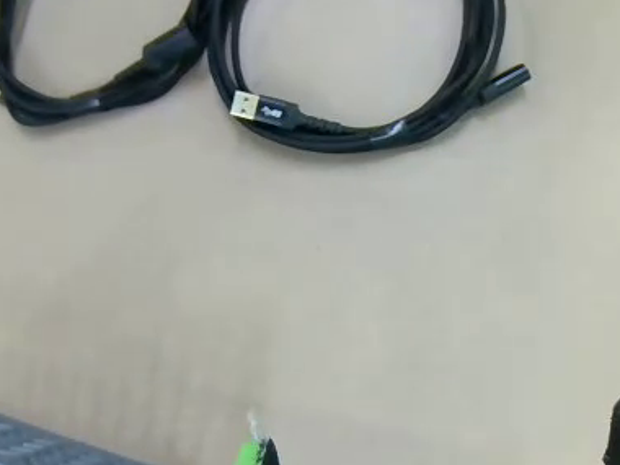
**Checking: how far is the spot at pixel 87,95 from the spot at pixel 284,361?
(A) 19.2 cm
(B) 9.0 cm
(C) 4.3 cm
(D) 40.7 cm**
A

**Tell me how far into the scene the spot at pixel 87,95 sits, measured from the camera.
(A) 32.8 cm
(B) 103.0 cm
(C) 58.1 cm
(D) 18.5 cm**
A

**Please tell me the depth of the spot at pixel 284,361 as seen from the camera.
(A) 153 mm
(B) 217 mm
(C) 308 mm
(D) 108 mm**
C

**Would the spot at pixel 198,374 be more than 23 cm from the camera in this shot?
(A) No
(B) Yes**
B

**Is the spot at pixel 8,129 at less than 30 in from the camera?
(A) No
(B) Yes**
B

